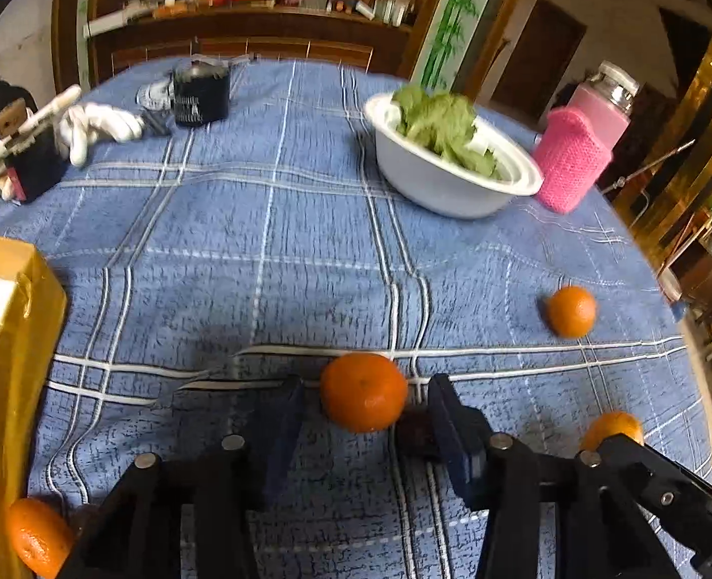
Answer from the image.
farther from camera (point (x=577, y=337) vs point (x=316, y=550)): Point (x=577, y=337).
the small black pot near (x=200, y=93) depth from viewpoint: 0.21 metres.
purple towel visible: 0.
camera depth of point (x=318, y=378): 0.12 metres.
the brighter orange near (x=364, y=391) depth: 0.10 metres.
